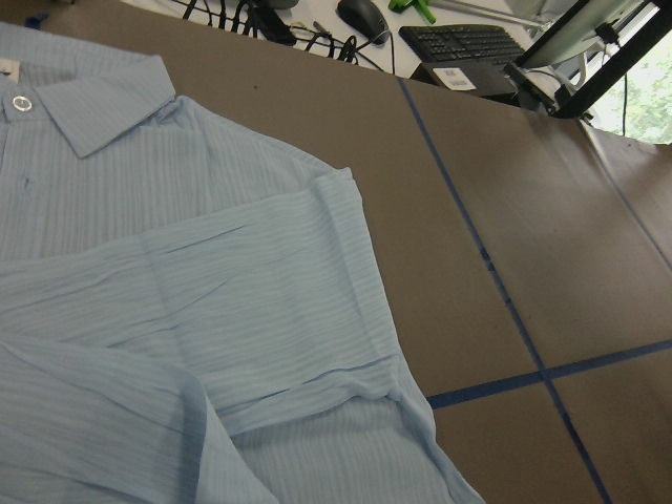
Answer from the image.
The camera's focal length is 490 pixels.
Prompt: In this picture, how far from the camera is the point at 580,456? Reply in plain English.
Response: From where the picture was taken, the point at 580,456 is about 41 cm away.

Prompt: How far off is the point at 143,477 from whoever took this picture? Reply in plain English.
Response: The point at 143,477 lies at roughly 24 cm from the camera.

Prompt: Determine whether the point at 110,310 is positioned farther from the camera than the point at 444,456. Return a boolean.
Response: false

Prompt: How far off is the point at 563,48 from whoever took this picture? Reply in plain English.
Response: The point at 563,48 is at a depth of 77 cm.

